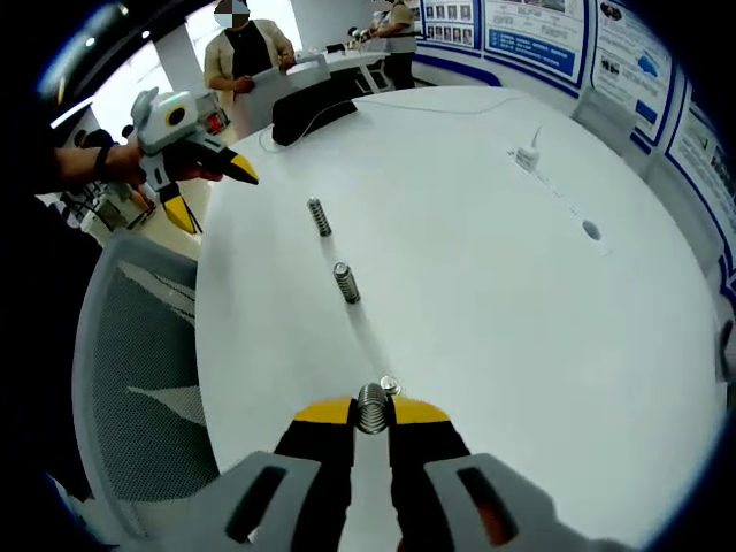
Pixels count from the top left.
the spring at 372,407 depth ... 0.104 m.
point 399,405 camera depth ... 0.097 m.
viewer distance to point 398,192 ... 0.327 m.
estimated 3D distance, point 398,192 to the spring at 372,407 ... 0.295 m.
